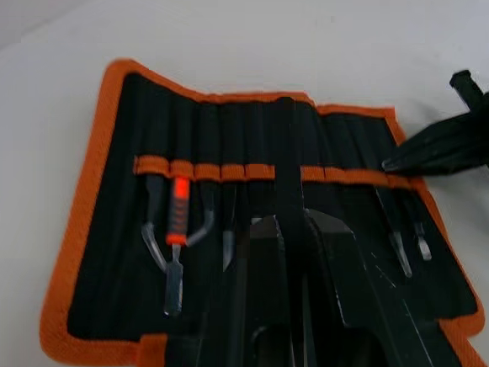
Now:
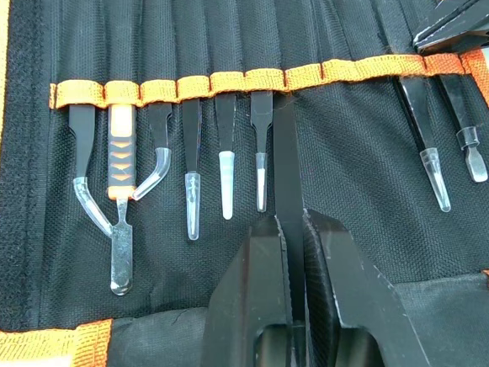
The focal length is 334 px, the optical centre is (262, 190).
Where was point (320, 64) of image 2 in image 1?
[323, 168]
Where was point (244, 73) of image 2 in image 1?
[270, 166]
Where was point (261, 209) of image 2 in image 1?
hidden
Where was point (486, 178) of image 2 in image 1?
[430, 258]
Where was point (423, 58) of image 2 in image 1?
[387, 176]
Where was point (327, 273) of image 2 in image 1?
on the gripper
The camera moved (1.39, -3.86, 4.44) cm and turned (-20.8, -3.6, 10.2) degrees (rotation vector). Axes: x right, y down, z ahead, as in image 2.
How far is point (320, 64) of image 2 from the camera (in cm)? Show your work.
In image 1: (323, 168)
Lens distortion: small
Without the rotation = (323, 168) rotated by (20.8, 3.6, -10.2) degrees = (335, 22)
Parallax in y = 22 - 64 = -42 px
Pixels from centre = 22 - 190 = -168 px
Depth = (focal length · move down - pixels from centre · move ahead) / parallax = (334 · (-3.86) - (-168) · 4.44) / (-42) = (-1289.24 - (-745.92)) / (-42) = -543.32 / (-42) = 12.9 cm
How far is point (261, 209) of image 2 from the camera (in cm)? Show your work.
In image 1: hidden, so can't triangulate
Estimated depth ≈ 11.4 cm
